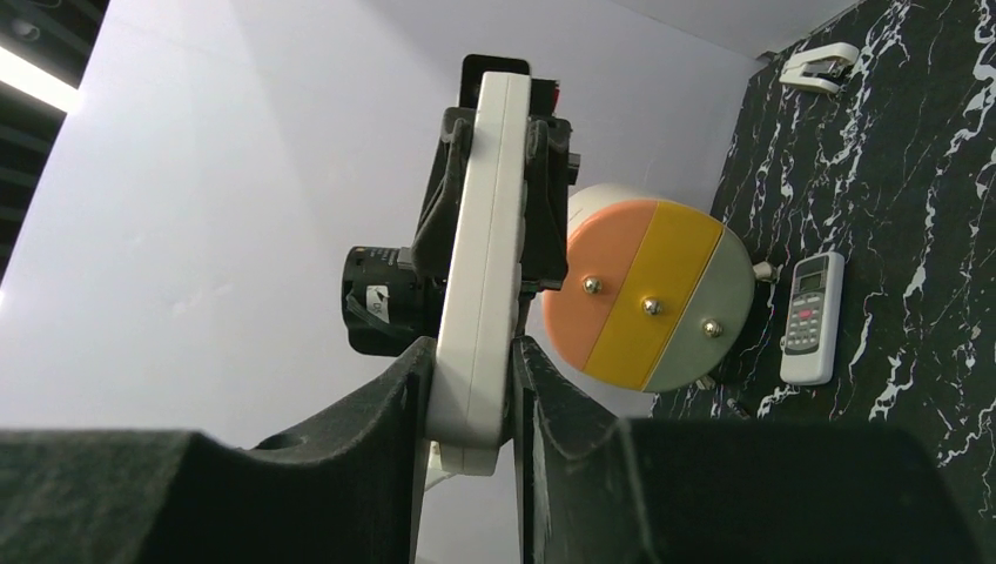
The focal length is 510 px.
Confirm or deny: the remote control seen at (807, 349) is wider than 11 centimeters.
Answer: No.
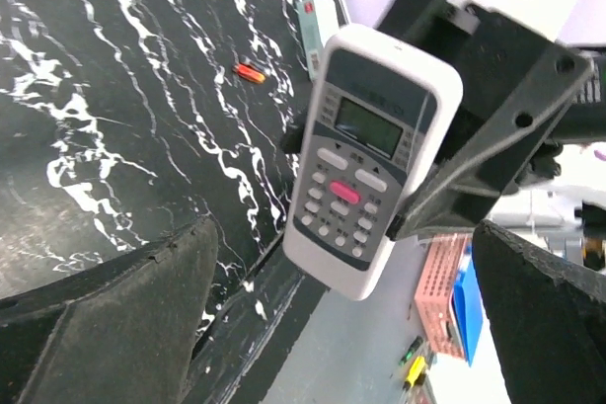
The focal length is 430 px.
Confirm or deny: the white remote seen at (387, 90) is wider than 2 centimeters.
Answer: Yes.
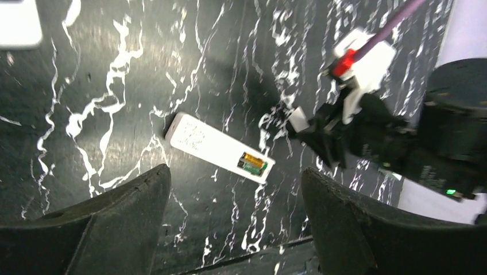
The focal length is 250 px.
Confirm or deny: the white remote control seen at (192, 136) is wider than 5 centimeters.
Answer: No.
